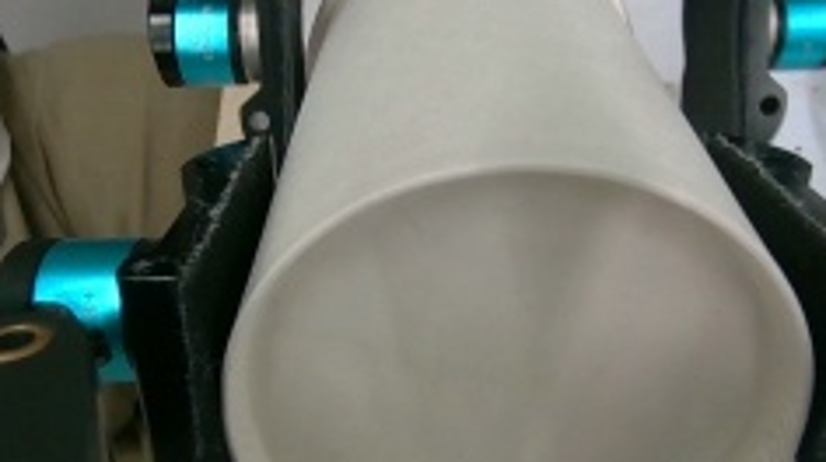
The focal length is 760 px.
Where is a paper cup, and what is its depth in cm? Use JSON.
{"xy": [523, 369], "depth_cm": 7.4}
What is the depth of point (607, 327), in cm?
7.2
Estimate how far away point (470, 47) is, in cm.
8.4
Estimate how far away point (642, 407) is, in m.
0.077
